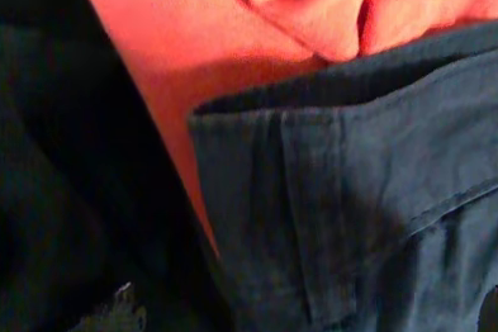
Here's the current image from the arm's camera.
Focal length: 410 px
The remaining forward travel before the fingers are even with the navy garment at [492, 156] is 4 centimeters.
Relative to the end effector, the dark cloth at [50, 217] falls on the left.
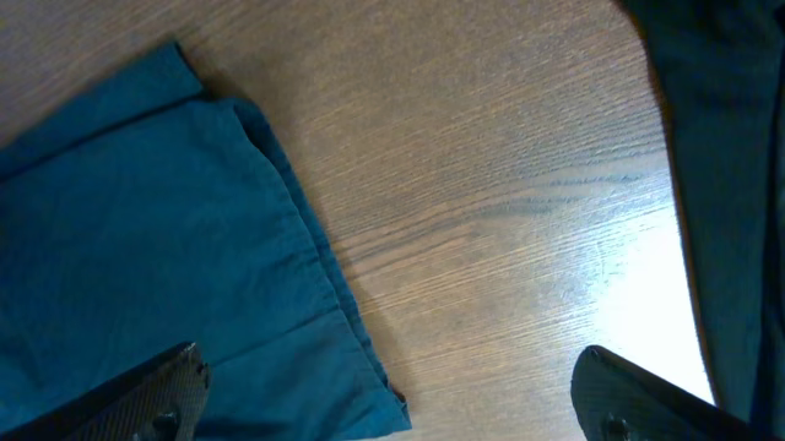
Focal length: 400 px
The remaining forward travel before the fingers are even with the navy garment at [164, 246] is 18 centimeters.
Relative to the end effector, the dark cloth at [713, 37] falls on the right.
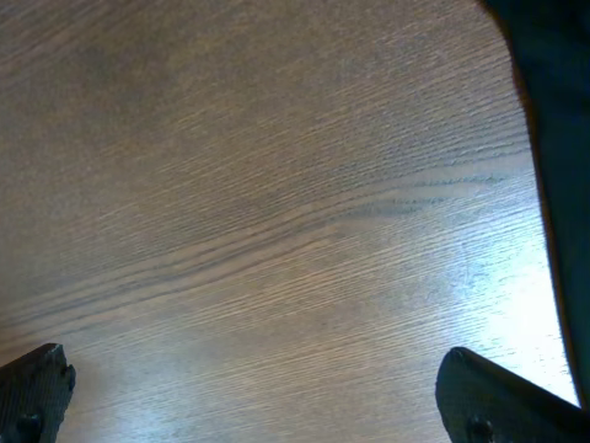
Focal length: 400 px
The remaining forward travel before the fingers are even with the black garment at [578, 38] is 15 centimeters.
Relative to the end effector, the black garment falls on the right.
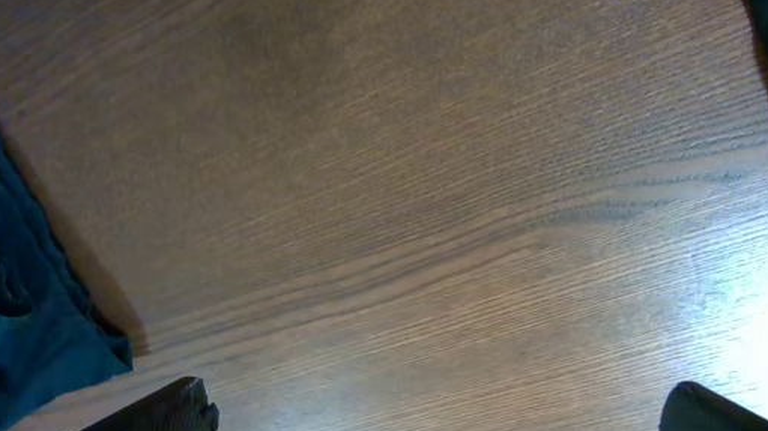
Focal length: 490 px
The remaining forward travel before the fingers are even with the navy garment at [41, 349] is 18 centimeters.
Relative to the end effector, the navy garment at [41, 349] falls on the left.
